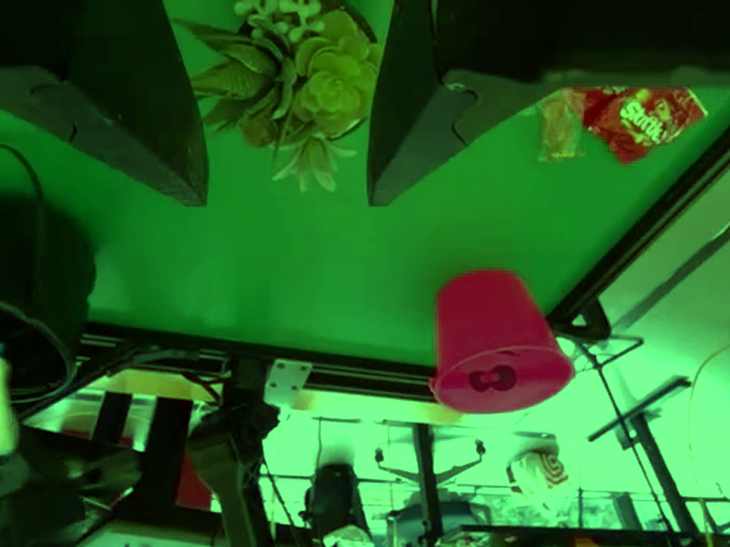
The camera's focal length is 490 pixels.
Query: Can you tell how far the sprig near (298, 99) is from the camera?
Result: 31.4 cm
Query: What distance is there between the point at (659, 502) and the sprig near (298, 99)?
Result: 290.1 cm
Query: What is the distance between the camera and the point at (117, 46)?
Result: 6.5 cm
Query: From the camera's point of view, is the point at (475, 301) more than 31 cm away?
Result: yes
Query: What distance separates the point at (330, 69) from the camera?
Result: 30.1 cm
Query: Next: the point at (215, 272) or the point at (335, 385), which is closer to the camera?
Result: the point at (215, 272)
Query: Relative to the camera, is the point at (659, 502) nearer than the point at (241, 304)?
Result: no
